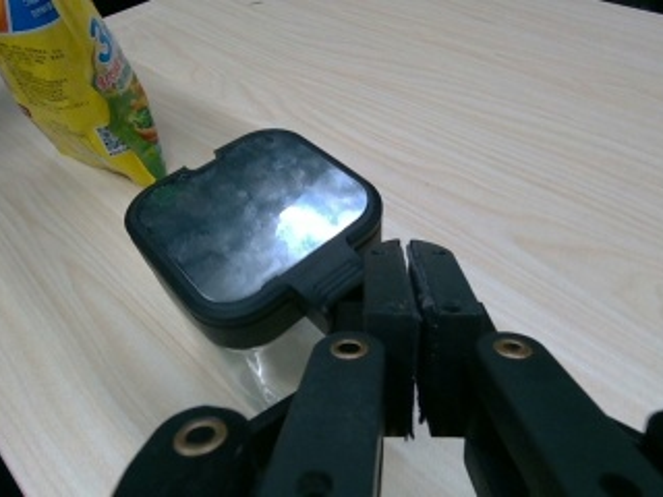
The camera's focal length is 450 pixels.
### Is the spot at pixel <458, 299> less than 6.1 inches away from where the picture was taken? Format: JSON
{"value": true}

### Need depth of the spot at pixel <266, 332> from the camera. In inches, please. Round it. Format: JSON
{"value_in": 5}

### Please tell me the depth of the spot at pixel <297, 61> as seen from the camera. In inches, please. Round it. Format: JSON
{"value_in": 16}

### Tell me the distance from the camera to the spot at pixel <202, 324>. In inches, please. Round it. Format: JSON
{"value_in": 5}

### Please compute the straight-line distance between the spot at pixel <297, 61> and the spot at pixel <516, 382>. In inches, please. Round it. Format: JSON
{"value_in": 16}

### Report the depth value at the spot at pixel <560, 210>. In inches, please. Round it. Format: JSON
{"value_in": 10}

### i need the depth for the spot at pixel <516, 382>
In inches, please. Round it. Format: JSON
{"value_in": 2}

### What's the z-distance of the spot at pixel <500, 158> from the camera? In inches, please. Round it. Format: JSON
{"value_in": 12}

